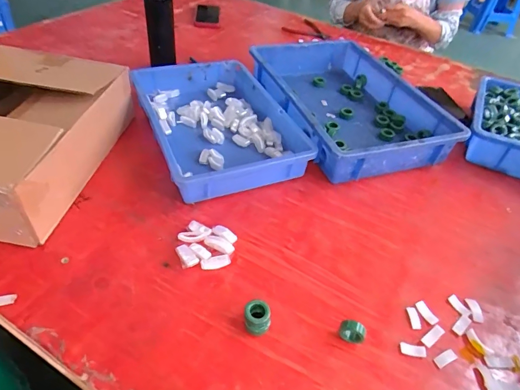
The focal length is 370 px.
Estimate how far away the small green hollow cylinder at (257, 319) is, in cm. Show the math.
Endpoints: (256, 299), (256, 335)
True size ≈ 4.4 cm
Apparent size = 335 - 299 = 36 px
Distance = focal length × true size / apparent size = 370 × 4.4 / 36 = 45.2 cm
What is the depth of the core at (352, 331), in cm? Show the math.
Endpoints: (338, 331), (366, 331)
True size ≈ 3.3 cm
Apparent size = 366 - 338 = 28 px
Distance = focal length × true size / apparent size = 370 × 3.3 / 28 = 43.6 cm
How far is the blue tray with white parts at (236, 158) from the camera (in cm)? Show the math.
Endpoints: (171, 180), (315, 146)
True size ≈ 28.5 cm
Apparent size = √((315 - 171)² + (180 - 146)²) = 148 px
Distance = focal length × true size / apparent size = 370 × 28.5 / 148 = 71.2 cm
